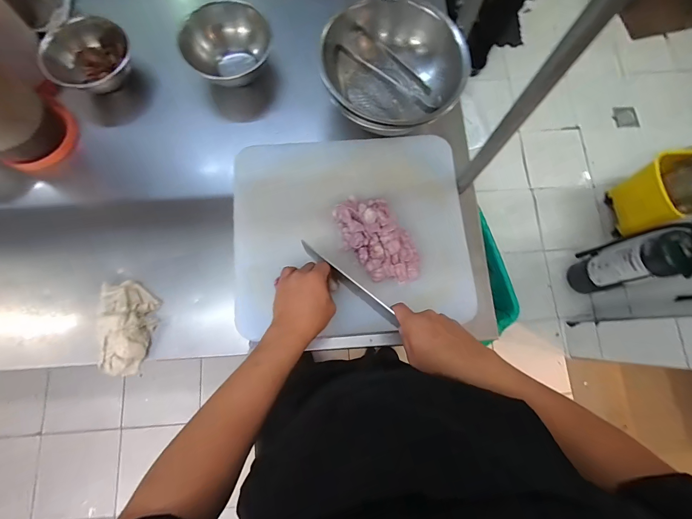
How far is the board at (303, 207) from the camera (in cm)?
54.9
